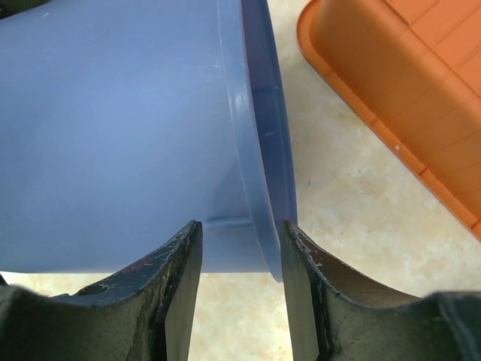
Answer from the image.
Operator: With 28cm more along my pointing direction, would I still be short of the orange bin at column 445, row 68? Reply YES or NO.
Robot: NO
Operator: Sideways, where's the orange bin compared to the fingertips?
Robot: right: 16.1cm
